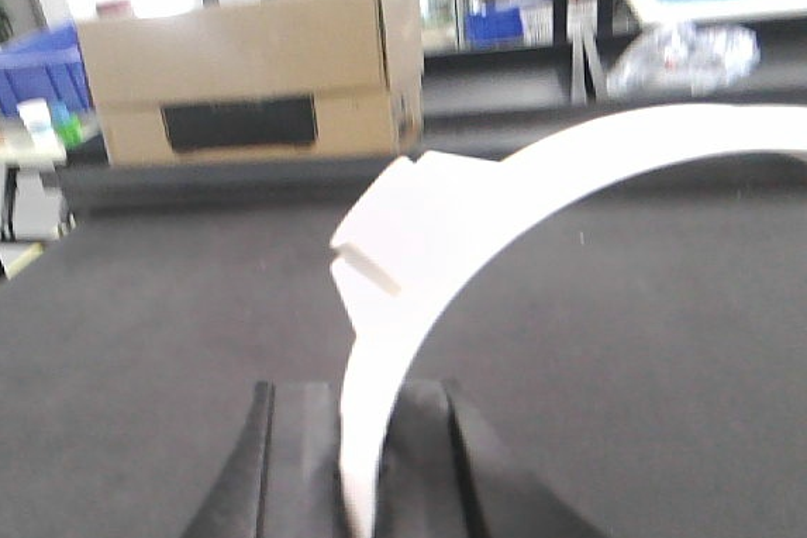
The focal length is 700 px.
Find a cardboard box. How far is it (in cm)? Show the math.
Position in the image: (310, 72)
Edge pixels: (93, 95), (421, 64)
Size in pixels = sqrt((421 - 93)**2 + (95 - 64)**2) = 329 px
Actual size ~ 49.1 cm
Depth = focal length * actual size / size in pixels = 700 * 49.1 / 329 = 104.5 cm
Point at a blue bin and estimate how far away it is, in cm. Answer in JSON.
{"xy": [38, 65], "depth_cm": 161.5}
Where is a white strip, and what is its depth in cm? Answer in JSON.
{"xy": [433, 220], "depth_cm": 11.2}
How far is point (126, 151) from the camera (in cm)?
106.9
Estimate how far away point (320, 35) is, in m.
0.928
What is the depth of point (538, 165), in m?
0.103
